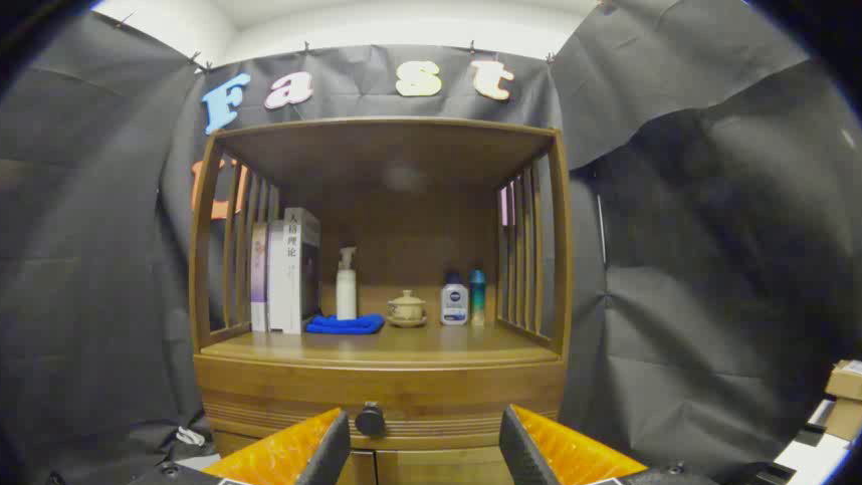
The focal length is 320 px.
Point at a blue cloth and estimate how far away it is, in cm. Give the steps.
Position in the image: (327, 324)
Edge pixels: (308, 325), (382, 324)
Size in pixels = sqrt((382 - 308)^2 + (325 - 324)^2) = 74 px
Real size: about 14.4 cm
Depth = focal length * real size / size in pixels = 320 * 14.4 / 74 = 62.3 cm
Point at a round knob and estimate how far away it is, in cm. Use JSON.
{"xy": [372, 415], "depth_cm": 35.6}
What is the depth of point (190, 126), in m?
0.951
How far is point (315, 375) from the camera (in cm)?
38.9
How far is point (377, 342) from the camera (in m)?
0.534
